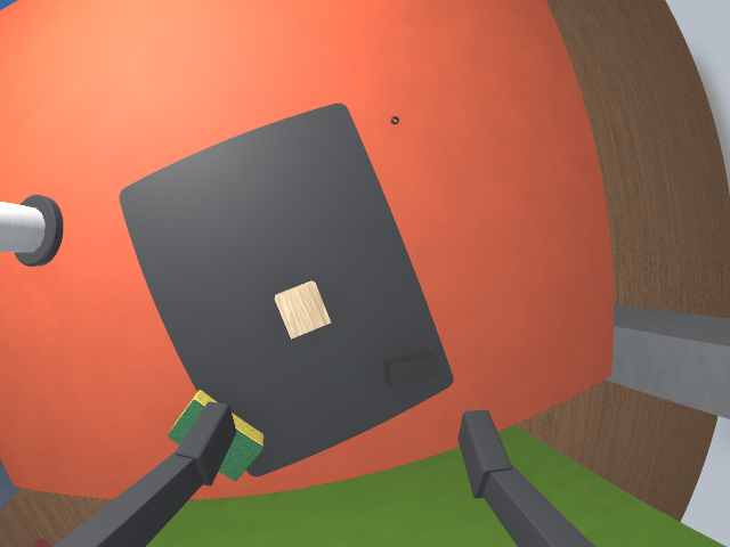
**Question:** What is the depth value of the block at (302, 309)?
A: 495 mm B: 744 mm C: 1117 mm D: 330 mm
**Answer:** D

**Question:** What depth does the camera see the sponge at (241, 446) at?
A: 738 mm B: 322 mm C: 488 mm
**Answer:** B

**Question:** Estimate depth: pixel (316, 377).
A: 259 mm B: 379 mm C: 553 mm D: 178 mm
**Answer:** B

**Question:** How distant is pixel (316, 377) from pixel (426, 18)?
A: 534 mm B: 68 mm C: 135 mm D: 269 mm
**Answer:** A

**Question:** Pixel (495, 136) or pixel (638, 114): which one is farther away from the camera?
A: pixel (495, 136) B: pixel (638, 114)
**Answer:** B

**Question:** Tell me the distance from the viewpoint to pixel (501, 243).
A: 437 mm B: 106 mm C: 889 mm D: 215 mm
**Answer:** A

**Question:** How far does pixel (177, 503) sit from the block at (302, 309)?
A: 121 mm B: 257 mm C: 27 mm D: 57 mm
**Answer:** B

